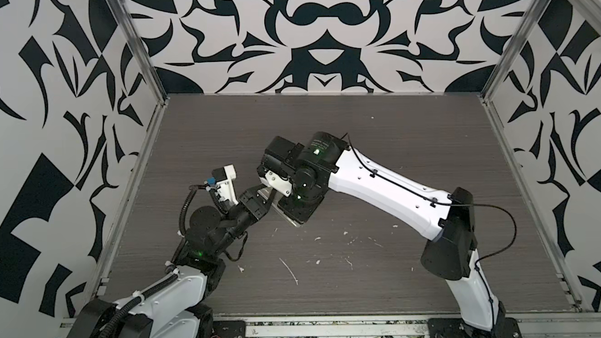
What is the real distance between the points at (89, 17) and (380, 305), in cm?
101.0
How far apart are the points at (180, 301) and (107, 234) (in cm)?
52.8
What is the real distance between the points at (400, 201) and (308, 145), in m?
0.168
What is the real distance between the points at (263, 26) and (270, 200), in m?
0.567
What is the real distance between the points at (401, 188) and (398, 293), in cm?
43.2
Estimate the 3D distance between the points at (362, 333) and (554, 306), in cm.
46.4
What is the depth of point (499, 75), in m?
1.184
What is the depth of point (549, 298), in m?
0.818
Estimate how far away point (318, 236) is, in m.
0.904
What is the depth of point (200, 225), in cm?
63.1
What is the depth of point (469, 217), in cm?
51.3
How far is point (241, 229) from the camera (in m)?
0.722
